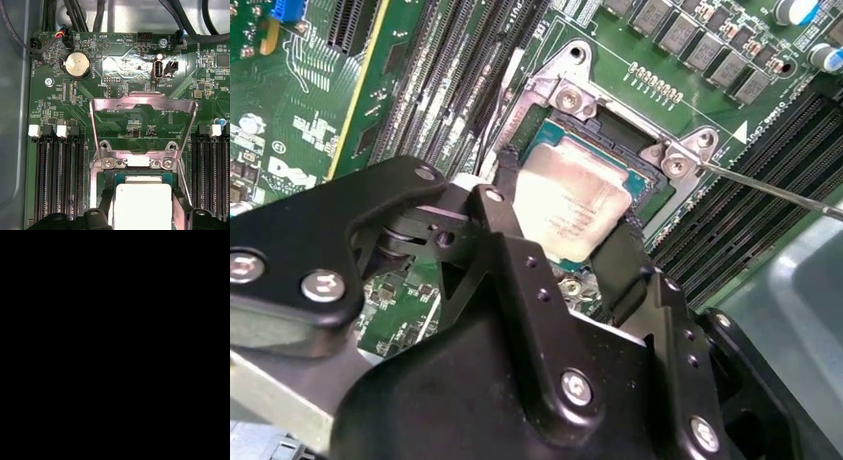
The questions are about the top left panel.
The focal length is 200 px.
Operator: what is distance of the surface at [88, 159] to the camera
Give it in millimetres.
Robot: ~160 mm.
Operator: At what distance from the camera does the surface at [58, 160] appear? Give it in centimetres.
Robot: ~16.0 cm.
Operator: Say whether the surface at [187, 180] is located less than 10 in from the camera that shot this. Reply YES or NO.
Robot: YES.
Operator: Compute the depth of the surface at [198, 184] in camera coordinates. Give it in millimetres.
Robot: ~152 mm.
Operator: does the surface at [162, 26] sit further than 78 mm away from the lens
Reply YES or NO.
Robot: YES.
